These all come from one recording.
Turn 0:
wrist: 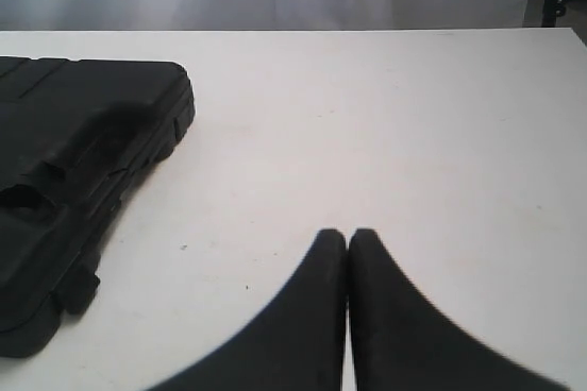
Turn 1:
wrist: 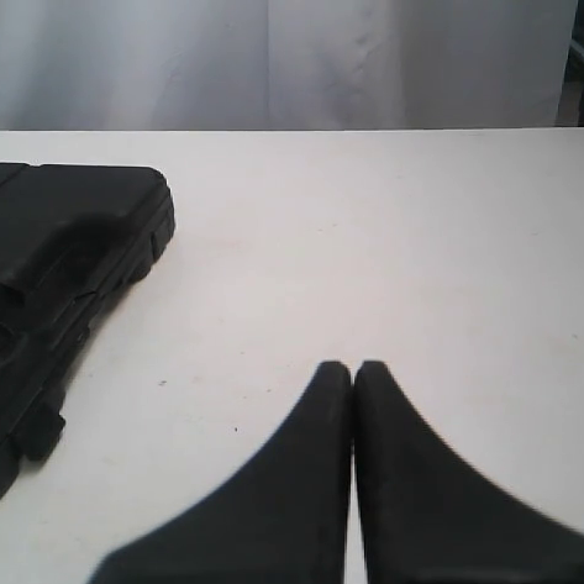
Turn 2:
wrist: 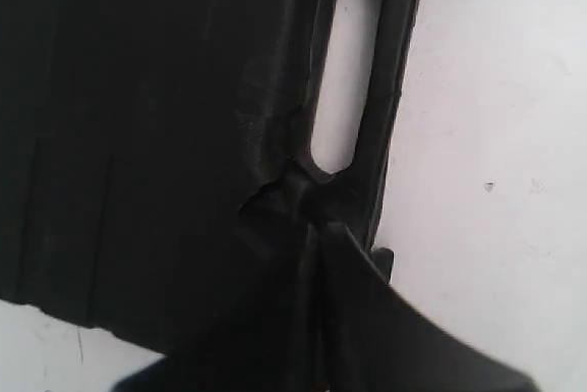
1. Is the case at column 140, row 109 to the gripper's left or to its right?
left
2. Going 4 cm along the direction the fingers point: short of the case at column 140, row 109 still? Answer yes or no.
yes
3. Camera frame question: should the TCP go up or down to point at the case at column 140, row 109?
up
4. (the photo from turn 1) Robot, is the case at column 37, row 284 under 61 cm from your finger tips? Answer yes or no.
yes
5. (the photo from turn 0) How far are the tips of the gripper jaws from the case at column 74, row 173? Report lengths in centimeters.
31.6 cm
